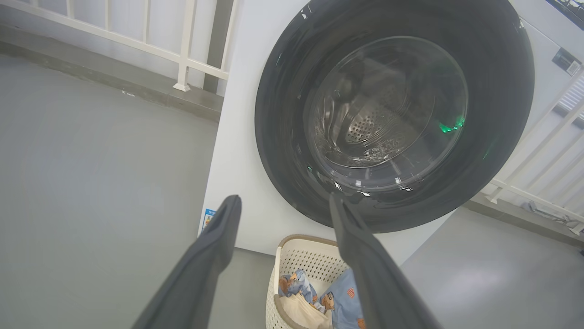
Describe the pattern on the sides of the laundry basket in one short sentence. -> The basket's sides are covered with rows of small holes.
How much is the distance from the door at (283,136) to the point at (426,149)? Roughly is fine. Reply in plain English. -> Straight-line distance, the door at (283,136) to the point at (426,149): 12 in.
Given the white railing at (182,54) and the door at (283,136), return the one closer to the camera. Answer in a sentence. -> When the white railing at (182,54) and the door at (283,136) are compared by distance to the camera, the closer is the door.
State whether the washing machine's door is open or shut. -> It is shut.
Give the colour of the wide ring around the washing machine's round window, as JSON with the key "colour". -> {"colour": "black"}
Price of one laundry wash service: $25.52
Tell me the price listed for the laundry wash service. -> $25.52
